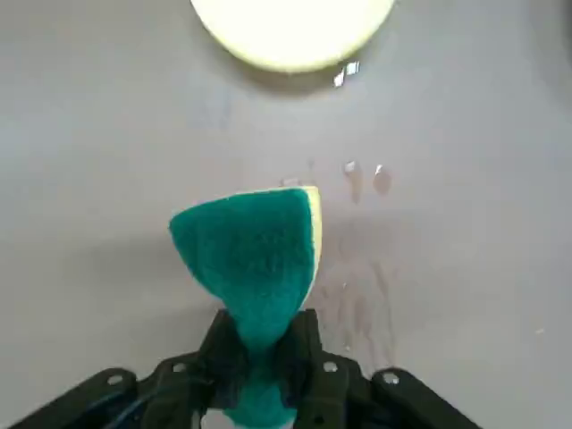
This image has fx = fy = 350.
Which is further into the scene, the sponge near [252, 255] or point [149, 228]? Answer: Point [149, 228].
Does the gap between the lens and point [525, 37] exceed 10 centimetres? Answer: Yes.
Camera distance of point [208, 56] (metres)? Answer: 0.235 metres.
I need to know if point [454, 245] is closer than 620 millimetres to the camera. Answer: Yes.
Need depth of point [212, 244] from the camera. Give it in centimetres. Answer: 12.0 centimetres.
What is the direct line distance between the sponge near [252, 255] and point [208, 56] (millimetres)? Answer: 174 millimetres.
